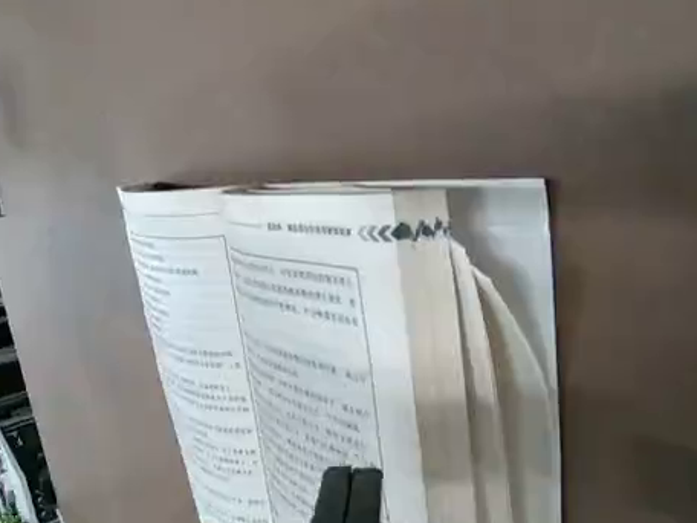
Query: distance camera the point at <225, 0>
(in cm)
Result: 29.6 cm
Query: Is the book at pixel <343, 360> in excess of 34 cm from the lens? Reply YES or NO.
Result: NO
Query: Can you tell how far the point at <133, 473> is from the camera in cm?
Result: 69.2 cm
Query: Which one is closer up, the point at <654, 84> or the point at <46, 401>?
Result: the point at <654, 84>
